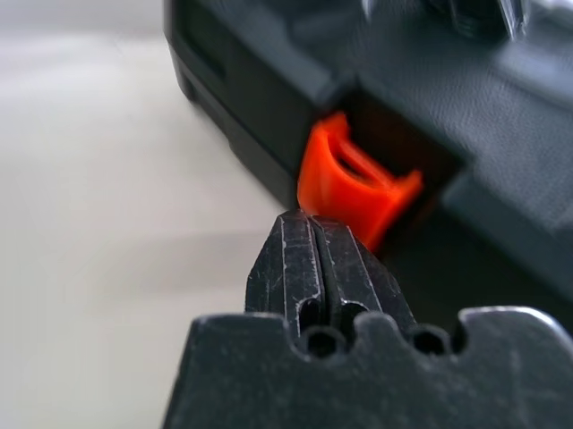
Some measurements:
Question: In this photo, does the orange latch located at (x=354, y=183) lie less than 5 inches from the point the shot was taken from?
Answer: yes

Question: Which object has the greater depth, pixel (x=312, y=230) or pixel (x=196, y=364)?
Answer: pixel (x=312, y=230)

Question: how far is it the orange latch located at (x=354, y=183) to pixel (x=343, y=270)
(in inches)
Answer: 1.0 inches

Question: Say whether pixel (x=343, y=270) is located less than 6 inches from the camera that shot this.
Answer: yes

